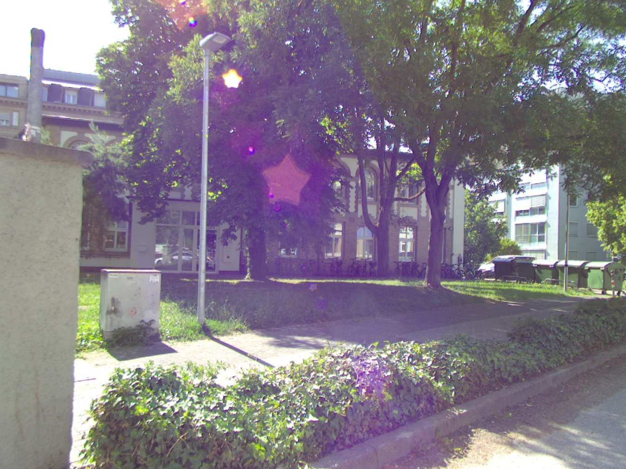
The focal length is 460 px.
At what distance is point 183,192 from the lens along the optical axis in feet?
84.4

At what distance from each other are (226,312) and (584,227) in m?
53.9

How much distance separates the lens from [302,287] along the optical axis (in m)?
15.5

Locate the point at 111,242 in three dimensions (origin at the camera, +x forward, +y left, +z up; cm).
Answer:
(2494, 1118, -42)

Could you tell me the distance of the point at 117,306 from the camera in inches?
251

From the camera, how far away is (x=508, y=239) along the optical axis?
53.3 meters

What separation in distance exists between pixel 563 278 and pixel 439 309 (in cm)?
1490

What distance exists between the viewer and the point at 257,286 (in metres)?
16.0

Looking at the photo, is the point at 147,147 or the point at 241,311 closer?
the point at 241,311

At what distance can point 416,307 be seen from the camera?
11207mm

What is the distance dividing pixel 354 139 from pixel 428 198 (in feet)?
23.8

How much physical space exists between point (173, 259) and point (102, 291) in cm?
1954

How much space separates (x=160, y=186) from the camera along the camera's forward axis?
2046 cm

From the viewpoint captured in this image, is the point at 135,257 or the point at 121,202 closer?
the point at 121,202

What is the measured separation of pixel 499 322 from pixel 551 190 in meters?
49.8

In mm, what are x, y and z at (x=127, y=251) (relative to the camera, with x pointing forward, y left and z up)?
(24714, 10156, -910)

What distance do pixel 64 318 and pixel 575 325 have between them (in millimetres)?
7929

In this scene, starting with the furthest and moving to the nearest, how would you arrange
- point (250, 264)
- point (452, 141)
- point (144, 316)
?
point (250, 264) > point (452, 141) > point (144, 316)

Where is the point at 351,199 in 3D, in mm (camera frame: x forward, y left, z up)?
(28734, -2376, 2107)

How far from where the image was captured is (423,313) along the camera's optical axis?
10.4m

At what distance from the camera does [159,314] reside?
788 centimetres

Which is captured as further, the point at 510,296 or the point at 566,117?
the point at 510,296

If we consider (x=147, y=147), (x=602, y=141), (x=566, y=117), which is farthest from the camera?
(x=147, y=147)
